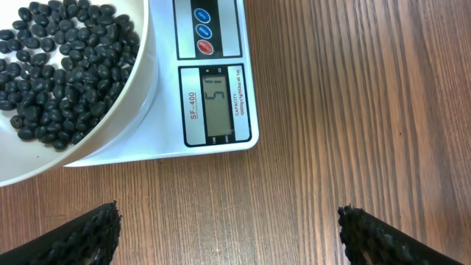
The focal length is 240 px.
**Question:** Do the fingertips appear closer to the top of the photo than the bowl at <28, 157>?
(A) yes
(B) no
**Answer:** B

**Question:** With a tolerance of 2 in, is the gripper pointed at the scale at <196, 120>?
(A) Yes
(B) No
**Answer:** A

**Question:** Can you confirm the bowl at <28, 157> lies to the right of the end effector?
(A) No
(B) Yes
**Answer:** A

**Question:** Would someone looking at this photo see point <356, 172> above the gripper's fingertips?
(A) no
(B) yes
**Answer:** B

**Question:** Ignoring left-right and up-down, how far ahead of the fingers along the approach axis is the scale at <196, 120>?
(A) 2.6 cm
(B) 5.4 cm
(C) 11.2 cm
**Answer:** C

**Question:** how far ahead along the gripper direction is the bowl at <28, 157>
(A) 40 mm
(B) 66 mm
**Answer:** B

